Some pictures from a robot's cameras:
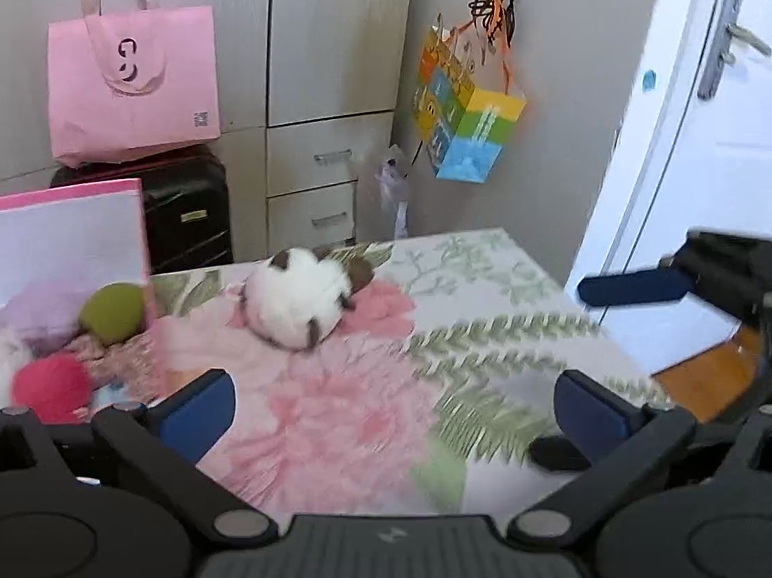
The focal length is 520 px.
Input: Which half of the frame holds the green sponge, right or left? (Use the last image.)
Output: Left
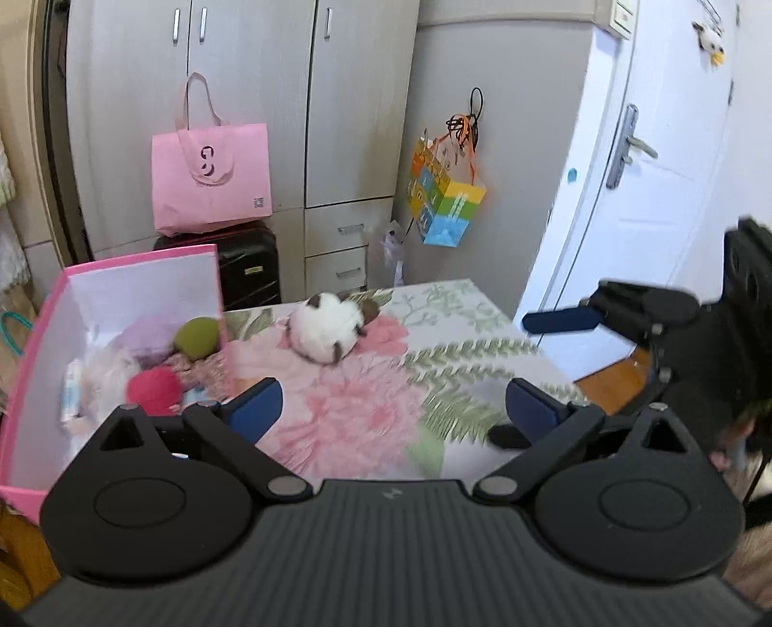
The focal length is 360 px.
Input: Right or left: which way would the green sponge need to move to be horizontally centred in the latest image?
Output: Right
